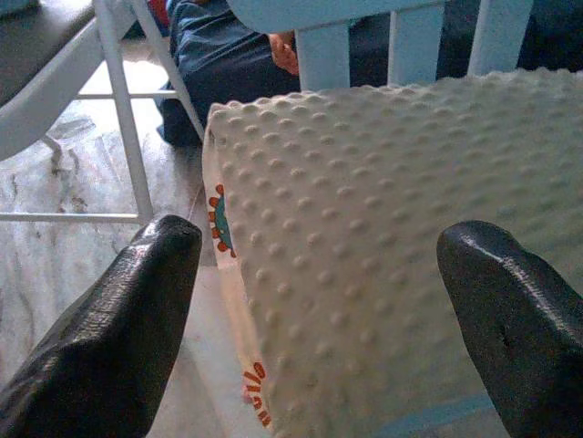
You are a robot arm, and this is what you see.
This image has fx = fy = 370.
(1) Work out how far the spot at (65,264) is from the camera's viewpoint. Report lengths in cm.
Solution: The spot at (65,264) lies at roughly 74.9 cm from the camera.
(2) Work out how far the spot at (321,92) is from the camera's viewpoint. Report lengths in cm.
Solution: The spot at (321,92) lies at roughly 31.3 cm from the camera.
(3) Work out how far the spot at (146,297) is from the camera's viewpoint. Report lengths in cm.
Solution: The spot at (146,297) lies at roughly 6.8 cm from the camera.
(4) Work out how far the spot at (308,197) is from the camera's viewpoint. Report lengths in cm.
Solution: The spot at (308,197) lies at roughly 24.4 cm from the camera.
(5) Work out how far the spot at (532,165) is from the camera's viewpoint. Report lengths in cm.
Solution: The spot at (532,165) lies at roughly 24.7 cm from the camera.
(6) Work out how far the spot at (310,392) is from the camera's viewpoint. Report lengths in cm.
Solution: The spot at (310,392) lies at roughly 19.4 cm from the camera.
